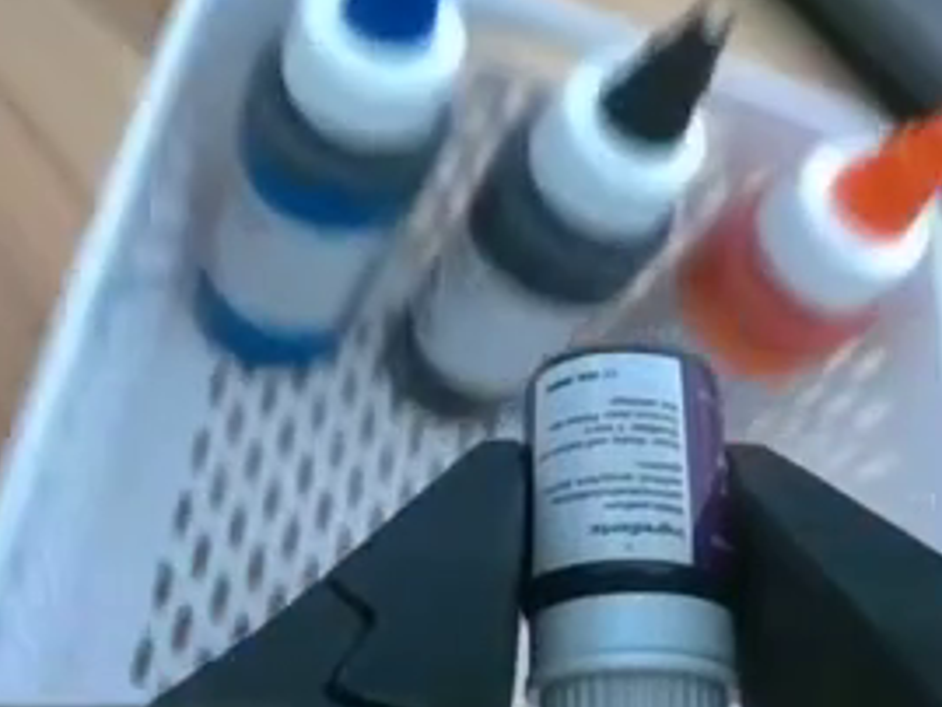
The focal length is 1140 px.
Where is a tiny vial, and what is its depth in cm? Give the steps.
Location: (625, 495)
Opposite edges: (530, 630), (733, 630)
Size in the image = 733 - 530 = 203 px
Actual size ~ 1.6 cm
Distance = focal length * actual size / size in the image = 1140 * 1.6 / 203 = 9.0 cm
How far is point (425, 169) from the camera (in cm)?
19.2
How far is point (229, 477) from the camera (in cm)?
23.5
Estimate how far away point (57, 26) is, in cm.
27.1
